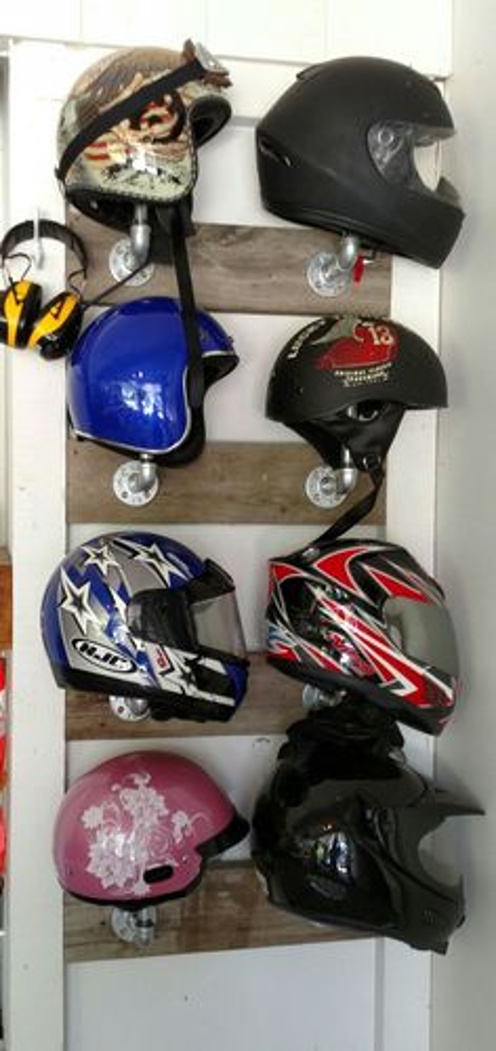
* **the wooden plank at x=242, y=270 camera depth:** 2.19 meters
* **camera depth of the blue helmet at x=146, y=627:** 1.95 meters
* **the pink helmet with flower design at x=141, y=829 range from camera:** 2.02 meters
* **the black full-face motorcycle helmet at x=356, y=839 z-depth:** 2.02 meters
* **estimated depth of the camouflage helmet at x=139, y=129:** 1.94 meters
